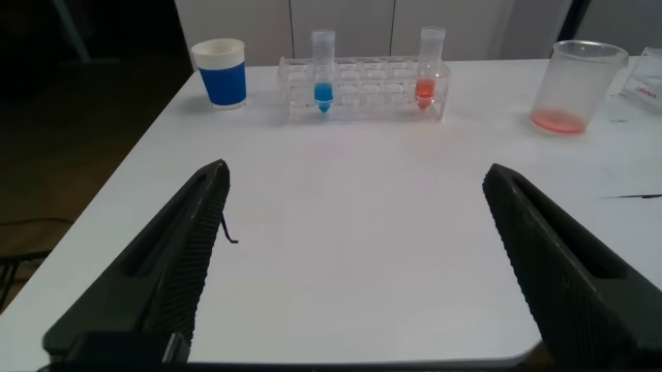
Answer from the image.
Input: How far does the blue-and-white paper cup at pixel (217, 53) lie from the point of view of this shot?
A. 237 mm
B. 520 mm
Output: B
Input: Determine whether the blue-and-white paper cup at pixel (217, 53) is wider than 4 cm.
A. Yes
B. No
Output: A
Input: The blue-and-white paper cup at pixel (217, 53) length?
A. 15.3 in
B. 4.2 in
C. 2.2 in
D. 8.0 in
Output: B
